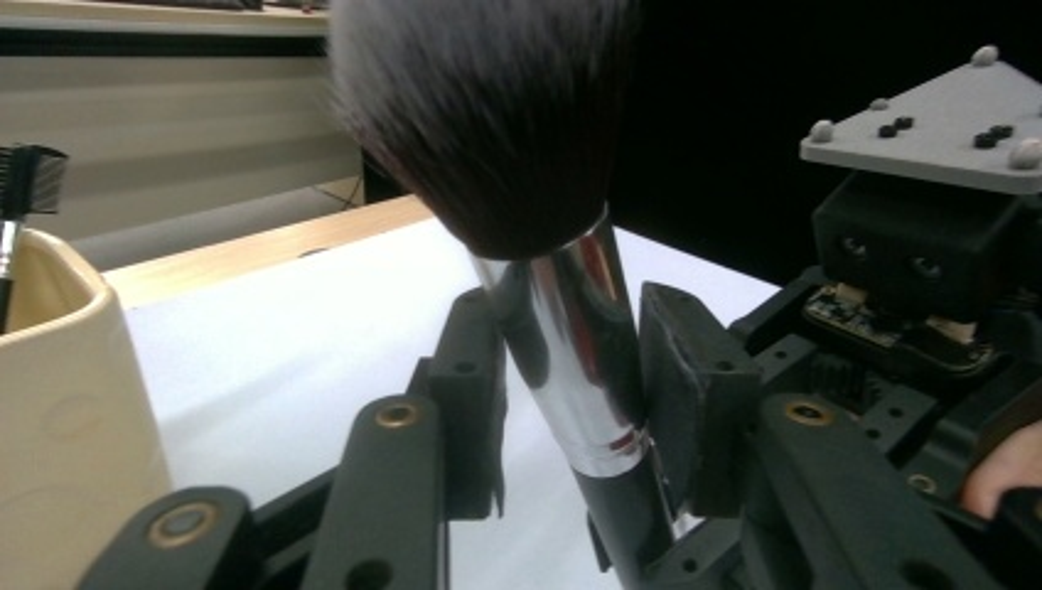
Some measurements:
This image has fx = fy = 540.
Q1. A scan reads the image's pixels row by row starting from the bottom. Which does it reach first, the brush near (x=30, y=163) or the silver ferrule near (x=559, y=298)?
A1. the silver ferrule

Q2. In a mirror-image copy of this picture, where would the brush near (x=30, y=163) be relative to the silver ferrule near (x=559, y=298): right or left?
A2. right

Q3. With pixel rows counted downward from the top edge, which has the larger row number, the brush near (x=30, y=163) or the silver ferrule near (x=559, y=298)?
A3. the silver ferrule

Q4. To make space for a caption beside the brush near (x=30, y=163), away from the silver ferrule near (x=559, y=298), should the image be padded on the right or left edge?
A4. left

